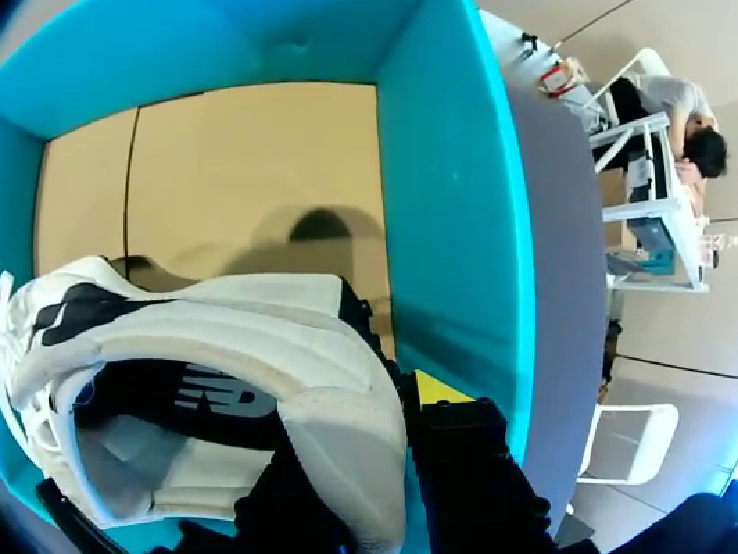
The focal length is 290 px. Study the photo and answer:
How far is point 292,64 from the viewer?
17.0cm

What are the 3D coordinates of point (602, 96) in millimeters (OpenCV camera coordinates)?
(1158, -908, 900)

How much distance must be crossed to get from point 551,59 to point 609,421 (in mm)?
2286

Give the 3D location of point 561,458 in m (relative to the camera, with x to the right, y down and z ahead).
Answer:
(0.272, 0.273, 0.297)

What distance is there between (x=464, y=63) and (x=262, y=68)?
0.154 meters

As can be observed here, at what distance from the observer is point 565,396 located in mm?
285

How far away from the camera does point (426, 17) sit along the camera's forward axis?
112 millimetres

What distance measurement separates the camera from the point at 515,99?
25.3cm

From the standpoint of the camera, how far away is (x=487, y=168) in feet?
0.329

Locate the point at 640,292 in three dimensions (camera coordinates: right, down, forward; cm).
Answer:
(164.1, 11.7, 120.8)

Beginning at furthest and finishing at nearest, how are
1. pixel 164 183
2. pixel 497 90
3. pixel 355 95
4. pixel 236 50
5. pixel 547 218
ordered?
pixel 547 218 > pixel 355 95 > pixel 164 183 > pixel 236 50 > pixel 497 90

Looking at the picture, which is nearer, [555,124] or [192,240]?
[192,240]

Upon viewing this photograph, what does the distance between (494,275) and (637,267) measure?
158.1 cm

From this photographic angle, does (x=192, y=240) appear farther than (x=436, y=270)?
Yes

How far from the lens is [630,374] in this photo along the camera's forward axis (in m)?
1.145

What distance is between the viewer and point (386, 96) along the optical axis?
190 millimetres

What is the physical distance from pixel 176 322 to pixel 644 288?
1822 millimetres

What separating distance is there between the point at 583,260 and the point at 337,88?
1.070 ft

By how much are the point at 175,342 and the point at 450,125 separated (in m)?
0.137

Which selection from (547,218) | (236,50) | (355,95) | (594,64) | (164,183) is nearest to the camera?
(236,50)

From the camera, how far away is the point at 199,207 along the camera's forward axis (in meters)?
0.184

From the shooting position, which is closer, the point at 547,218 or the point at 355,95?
the point at 355,95

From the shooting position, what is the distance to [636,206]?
0.616 meters
